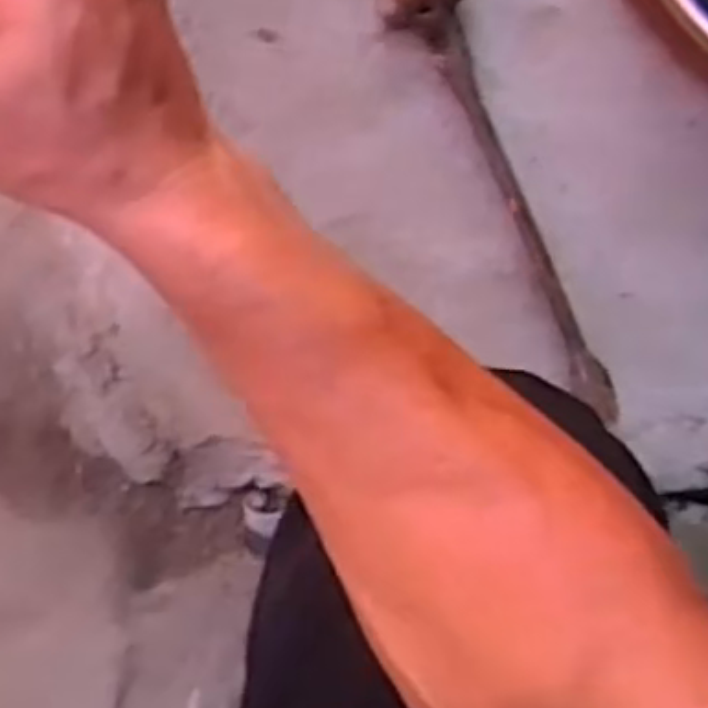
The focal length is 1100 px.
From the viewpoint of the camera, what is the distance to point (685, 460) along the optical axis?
0.64 metres

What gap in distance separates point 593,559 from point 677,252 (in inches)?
13.86

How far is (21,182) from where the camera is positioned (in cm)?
31.8

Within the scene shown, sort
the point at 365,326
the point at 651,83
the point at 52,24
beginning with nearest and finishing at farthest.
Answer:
the point at 52,24 < the point at 365,326 < the point at 651,83

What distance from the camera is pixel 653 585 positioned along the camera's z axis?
0.33 m

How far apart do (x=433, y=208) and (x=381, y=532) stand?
0.32 meters

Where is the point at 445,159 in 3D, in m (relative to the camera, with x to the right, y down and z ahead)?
(0.053, -0.112, 0.627)

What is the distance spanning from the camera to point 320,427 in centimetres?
33.8

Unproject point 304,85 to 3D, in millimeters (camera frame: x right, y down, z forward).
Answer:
(-29, -156, 634)

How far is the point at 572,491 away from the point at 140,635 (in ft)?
1.48

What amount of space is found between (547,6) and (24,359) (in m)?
0.38

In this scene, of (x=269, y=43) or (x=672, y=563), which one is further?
(x=269, y=43)

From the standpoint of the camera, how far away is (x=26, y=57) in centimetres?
29.9

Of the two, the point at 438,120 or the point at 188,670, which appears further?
the point at 188,670

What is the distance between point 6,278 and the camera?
0.68 m

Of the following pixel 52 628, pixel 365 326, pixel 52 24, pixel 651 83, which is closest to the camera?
pixel 52 24

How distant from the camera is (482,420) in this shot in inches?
13.18

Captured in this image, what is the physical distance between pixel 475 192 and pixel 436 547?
1.077 ft

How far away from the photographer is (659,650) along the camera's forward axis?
0.32 metres

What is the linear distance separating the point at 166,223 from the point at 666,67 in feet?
1.29

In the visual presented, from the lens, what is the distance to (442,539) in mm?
334

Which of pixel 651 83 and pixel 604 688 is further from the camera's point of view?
pixel 651 83

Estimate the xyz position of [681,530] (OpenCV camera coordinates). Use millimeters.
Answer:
(200, 107, 679)
